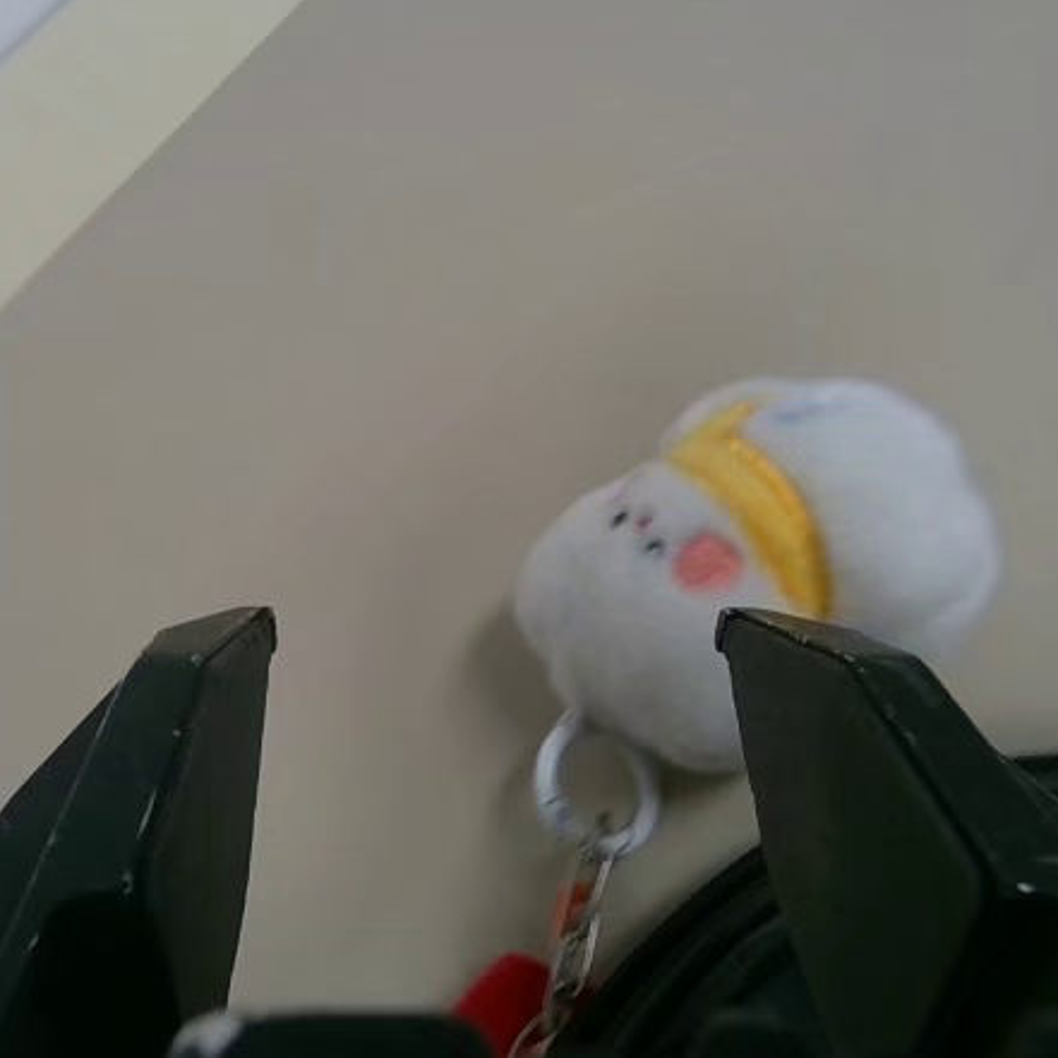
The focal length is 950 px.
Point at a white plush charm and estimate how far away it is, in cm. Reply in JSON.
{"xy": [814, 500], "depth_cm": 14.2}
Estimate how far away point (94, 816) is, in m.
0.065
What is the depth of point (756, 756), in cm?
10.0
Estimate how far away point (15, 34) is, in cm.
47.7
